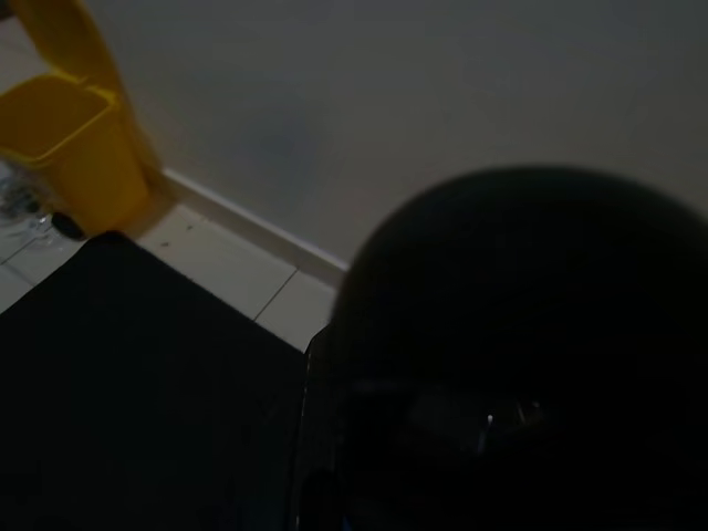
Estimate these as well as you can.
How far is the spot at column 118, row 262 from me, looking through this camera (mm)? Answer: 1061 mm
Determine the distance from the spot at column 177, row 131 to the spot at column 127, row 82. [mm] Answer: 131 mm
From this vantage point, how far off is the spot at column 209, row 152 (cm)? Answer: 92.5 cm
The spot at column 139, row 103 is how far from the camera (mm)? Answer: 942 mm
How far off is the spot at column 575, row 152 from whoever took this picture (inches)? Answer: 19.4 in
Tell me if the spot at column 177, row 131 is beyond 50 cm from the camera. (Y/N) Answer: Y
